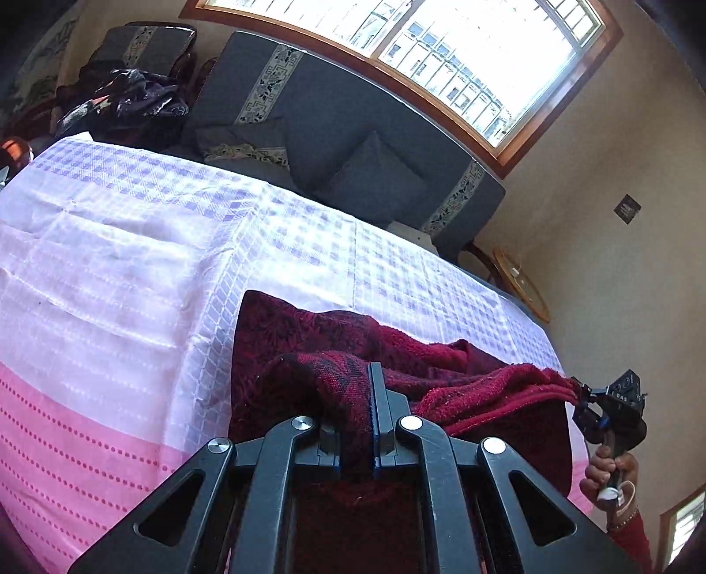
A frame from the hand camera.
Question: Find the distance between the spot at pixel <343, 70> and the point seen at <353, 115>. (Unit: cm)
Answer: Around 21.5 centimetres, point to point.

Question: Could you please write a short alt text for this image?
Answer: A black gripper holds a dark red patterned cloth over a surface covered with a pink, white and blue cloth.

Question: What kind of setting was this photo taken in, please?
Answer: A living room

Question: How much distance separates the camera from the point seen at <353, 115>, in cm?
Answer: About 94.5 centimetres from the camera.

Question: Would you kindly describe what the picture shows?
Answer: A dark red cloth is held by a black gripper in front and by a second handheld device on the right, above a pink, white and blue covering, with a dark sofa and a bright window behind.

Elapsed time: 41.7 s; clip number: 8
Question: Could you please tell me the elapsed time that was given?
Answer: The elapsed time given is 41.7 s.

